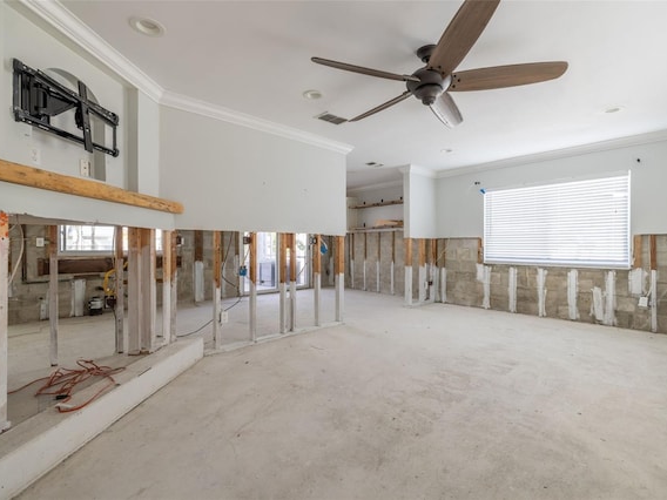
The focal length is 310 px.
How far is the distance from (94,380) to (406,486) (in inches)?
86.3

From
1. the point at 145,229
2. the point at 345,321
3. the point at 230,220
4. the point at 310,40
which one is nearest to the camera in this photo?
the point at 310,40

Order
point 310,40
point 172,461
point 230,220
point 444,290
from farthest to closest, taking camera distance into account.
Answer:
point 444,290
point 230,220
point 310,40
point 172,461

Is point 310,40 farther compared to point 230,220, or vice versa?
point 230,220

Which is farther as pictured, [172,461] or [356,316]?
[356,316]

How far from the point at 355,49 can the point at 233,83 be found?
1.20m

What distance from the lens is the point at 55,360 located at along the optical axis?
8.93 feet

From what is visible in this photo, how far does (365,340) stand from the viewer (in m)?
3.77

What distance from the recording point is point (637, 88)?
9.22 ft

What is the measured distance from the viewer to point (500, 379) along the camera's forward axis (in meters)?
2.64

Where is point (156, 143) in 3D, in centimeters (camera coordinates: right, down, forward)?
(-169, -102, 304)

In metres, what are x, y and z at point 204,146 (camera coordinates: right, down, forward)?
(-1.36, -1.11, 3.35)

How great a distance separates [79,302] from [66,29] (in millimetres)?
4308

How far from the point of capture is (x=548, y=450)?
170 cm

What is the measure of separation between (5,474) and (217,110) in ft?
10.3

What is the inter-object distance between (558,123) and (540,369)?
115 inches

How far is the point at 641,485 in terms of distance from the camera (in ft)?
4.71

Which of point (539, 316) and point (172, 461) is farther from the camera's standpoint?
point (539, 316)

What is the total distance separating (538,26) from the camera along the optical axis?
2.02 m

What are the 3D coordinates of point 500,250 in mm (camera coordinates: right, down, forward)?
(3069, 13, 5497)

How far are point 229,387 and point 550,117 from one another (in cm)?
443

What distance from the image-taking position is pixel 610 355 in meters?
3.18

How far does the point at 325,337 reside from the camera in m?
3.93
